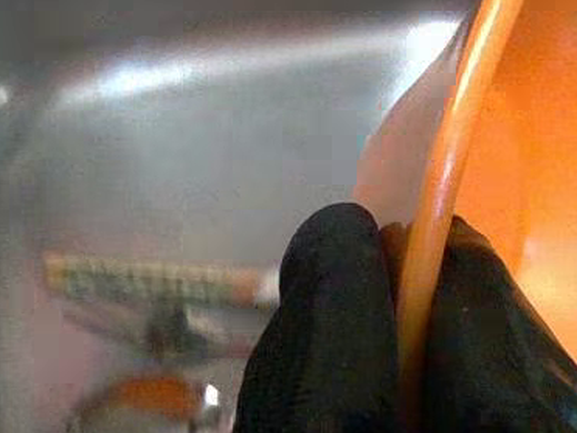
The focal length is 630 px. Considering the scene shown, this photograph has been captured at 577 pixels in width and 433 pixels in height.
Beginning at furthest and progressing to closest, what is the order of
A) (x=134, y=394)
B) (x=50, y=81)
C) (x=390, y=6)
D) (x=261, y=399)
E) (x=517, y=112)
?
1. (x=390, y=6)
2. (x=50, y=81)
3. (x=134, y=394)
4. (x=517, y=112)
5. (x=261, y=399)

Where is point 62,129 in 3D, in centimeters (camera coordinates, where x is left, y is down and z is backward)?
(9.4, -3.7, -27.0)

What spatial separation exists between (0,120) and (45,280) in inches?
2.53

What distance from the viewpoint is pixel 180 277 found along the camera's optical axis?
0.256 m

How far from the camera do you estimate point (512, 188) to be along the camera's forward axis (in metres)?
0.177

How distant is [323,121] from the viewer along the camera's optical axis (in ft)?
1.021

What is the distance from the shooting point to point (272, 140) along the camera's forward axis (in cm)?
30.3

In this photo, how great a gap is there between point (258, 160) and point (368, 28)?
9.5cm

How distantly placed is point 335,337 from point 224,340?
0.186 meters

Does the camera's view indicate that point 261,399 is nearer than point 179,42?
Yes

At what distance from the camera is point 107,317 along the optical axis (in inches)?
9.54

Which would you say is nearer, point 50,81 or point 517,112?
point 517,112

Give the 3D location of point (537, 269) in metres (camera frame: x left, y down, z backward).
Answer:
(-0.076, 0.016, -0.185)

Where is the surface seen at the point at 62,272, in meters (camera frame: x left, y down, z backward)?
(0.085, 0.021, -0.246)

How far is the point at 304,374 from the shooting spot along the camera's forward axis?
61 mm

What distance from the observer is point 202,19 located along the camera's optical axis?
0.290 meters

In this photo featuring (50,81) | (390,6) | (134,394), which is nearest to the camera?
(134,394)

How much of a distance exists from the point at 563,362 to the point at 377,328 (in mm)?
20

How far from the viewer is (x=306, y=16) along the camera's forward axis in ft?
1.010

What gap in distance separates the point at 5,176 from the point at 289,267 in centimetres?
20.3

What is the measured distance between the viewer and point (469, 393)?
0.061 metres

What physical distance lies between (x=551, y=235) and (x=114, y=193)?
17.7 cm
